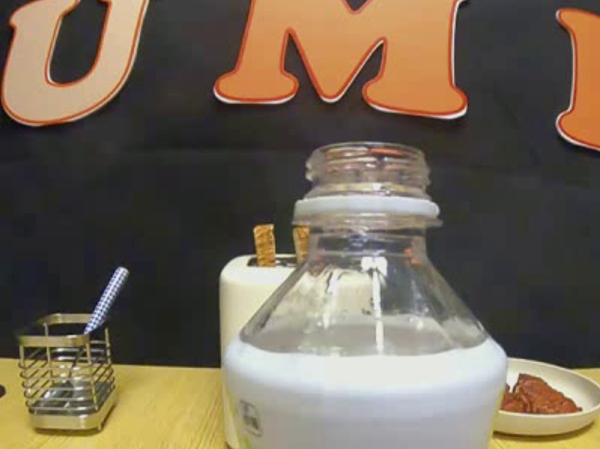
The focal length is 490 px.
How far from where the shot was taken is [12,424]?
360mm

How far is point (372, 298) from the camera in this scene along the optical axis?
8.9cm

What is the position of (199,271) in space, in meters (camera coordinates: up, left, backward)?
(-0.066, 0.132, -0.636)

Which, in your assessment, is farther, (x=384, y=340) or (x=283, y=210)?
(x=283, y=210)

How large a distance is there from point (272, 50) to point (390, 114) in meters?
0.190

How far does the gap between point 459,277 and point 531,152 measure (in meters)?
0.236

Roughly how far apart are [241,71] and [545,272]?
530 millimetres

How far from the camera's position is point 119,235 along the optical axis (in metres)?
0.640

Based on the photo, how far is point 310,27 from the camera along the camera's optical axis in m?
0.646

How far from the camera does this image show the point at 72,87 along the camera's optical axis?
651 mm

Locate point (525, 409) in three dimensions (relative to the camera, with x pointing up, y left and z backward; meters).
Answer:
(-0.189, -0.209, -0.389)

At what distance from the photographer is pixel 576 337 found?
0.640 meters

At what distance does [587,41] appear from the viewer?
66.7cm

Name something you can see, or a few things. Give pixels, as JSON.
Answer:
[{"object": "white container", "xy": [247, 307]}, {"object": "wire holder", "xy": [66, 373]}]

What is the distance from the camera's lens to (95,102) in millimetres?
649

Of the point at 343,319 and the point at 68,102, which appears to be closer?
the point at 343,319

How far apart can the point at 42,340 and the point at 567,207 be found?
67.8 centimetres

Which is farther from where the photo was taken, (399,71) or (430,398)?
(399,71)
